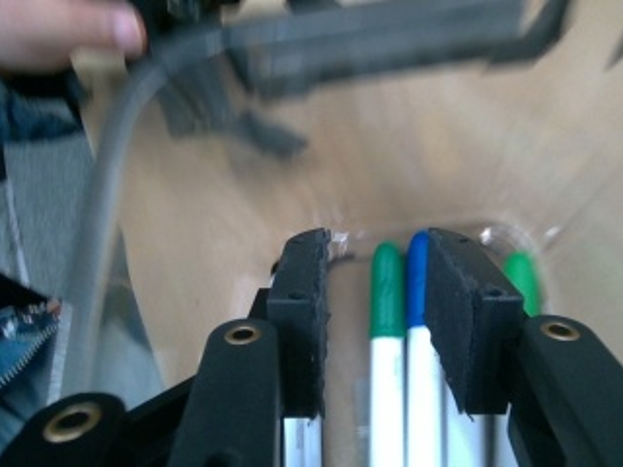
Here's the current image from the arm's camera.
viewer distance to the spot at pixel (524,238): 8.2 inches
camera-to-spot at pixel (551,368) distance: 2.3 inches
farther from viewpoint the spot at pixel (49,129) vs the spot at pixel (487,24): The spot at pixel (49,129)
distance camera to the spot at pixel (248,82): 5.5 inches
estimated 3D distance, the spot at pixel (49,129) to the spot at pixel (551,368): 13.4 inches
